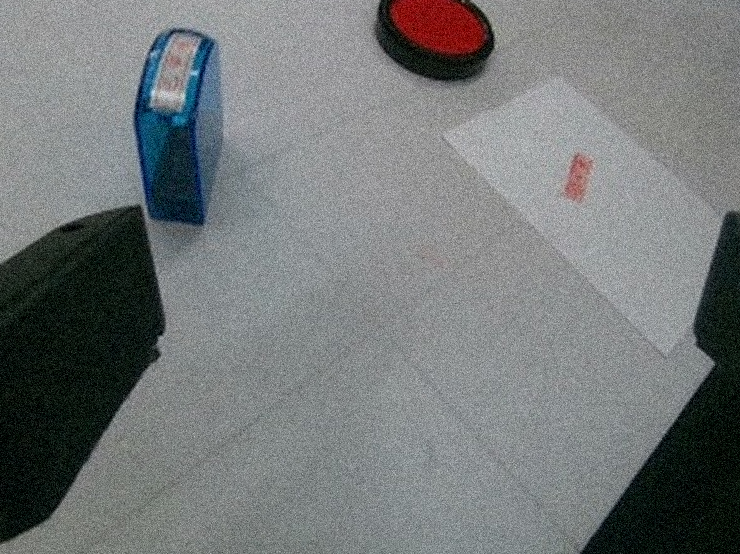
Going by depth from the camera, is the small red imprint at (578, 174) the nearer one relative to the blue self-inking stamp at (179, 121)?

No.

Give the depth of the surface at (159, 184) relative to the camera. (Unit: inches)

7.8 inches.

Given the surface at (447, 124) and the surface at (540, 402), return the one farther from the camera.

The surface at (447, 124).

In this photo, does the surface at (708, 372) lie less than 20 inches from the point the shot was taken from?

Yes.

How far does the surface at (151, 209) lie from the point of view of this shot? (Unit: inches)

8.3 inches.

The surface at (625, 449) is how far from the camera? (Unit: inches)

8.2 inches.

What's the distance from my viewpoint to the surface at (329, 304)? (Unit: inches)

8.4 inches.

